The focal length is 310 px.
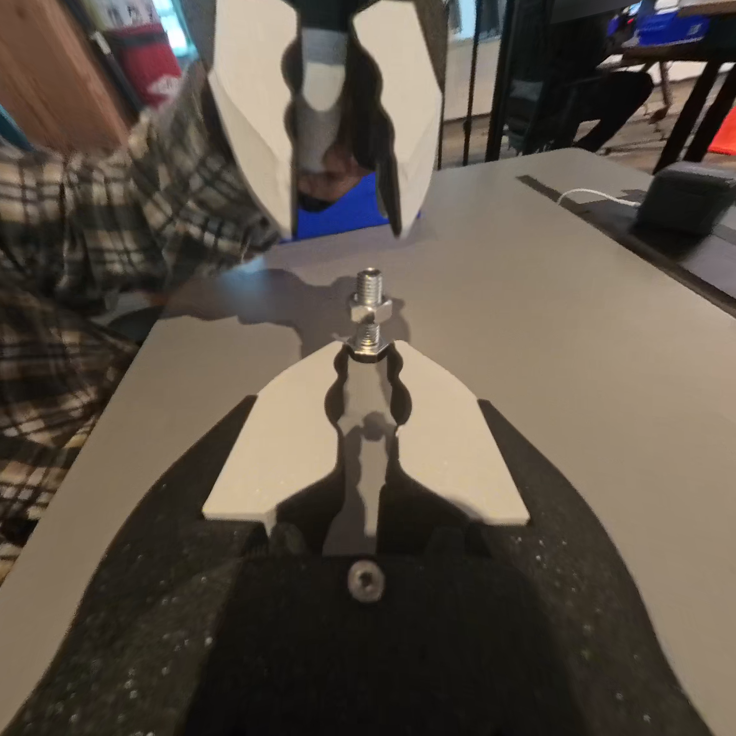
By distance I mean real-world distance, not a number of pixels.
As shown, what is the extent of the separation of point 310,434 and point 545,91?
8.101ft

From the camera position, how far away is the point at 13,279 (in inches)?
10.75

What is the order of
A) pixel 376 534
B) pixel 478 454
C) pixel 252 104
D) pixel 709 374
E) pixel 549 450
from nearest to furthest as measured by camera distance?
1. pixel 478 454
2. pixel 252 104
3. pixel 376 534
4. pixel 549 450
5. pixel 709 374

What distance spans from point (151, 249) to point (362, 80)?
25.8cm

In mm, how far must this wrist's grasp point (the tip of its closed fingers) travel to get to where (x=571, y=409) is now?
181

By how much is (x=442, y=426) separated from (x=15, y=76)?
2.844ft

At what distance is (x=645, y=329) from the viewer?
0.908 feet

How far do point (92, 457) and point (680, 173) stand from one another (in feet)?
2.173

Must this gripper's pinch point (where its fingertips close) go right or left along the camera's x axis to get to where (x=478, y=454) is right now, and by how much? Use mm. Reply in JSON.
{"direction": "right", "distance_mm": 27}

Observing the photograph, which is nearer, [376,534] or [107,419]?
[376,534]

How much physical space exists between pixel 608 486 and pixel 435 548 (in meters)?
0.197

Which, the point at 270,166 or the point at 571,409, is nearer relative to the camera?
the point at 270,166

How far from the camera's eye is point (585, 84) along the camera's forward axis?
1.694 m

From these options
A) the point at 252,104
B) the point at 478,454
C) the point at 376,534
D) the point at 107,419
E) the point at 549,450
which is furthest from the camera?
the point at 107,419

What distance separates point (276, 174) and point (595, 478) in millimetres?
238

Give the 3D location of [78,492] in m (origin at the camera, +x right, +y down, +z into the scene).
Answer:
(-0.222, 0.095, 0.236)

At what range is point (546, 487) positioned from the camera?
0.225 ft

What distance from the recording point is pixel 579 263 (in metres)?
0.359

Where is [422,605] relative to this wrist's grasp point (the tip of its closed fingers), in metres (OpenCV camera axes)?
(0.008, 0.045, -0.097)

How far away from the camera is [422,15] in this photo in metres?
0.119

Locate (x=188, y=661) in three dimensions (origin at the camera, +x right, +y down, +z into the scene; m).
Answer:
(-0.024, 0.039, 0.041)

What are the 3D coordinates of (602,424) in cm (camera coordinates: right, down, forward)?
(16.7, 4.1, 22.0)

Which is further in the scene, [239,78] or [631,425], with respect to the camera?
[631,425]

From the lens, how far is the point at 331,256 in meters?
0.451

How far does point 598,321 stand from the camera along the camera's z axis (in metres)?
0.291

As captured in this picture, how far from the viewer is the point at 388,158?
10.6 centimetres

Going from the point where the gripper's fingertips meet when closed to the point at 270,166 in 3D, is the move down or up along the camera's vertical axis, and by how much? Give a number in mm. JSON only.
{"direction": "up", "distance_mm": 53}
